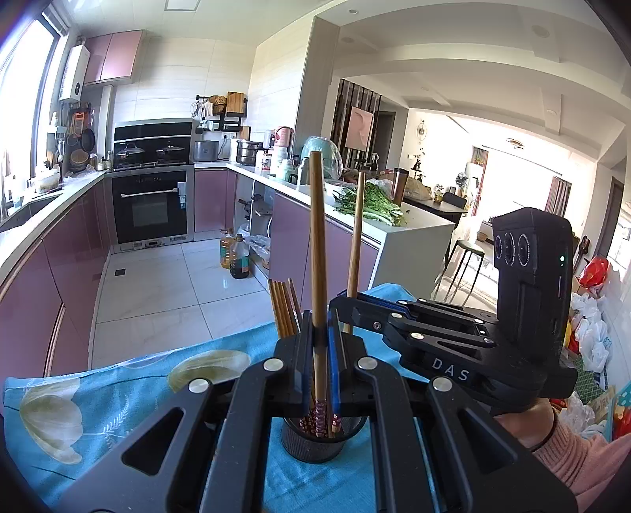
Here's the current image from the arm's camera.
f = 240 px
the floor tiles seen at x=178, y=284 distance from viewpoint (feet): 5
